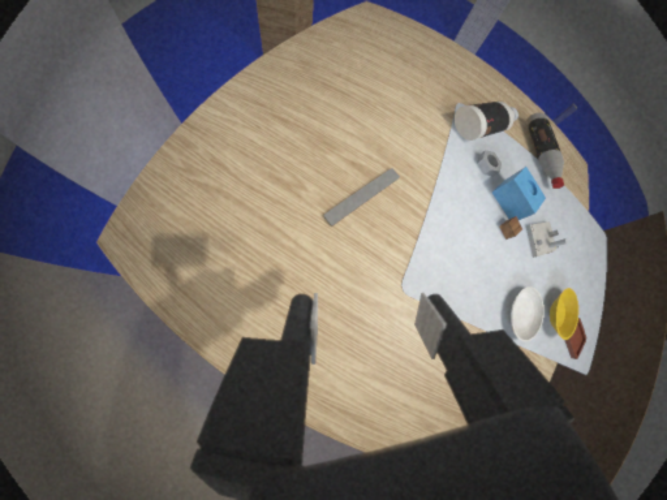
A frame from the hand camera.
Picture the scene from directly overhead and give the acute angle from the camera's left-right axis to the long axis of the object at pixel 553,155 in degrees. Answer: 86
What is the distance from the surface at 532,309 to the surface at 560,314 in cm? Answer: 10
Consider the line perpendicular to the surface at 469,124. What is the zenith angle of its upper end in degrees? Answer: 90
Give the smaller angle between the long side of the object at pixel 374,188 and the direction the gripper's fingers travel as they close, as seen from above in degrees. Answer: 39
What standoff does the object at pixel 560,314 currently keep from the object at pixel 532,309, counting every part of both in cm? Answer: 3
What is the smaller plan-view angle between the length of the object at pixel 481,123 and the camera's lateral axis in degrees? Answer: 27
